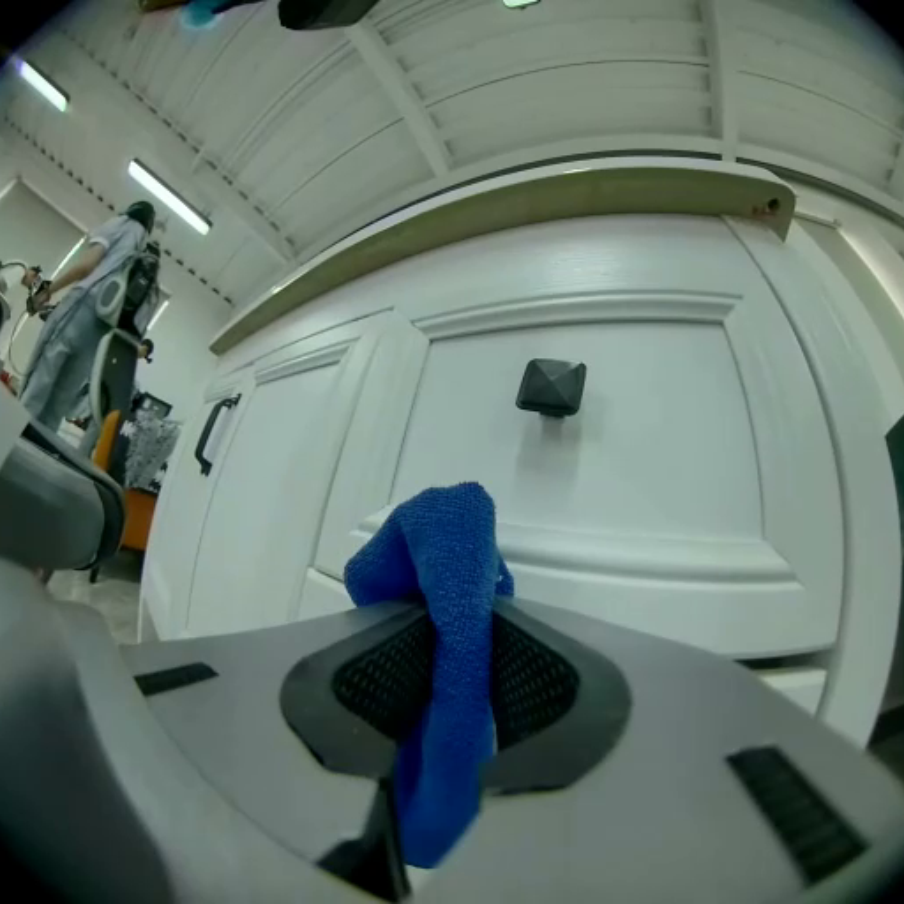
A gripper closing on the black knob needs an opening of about 2.9 centimetres.
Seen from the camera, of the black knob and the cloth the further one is the black knob.
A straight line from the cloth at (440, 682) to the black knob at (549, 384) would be 13.0 centimetres long.
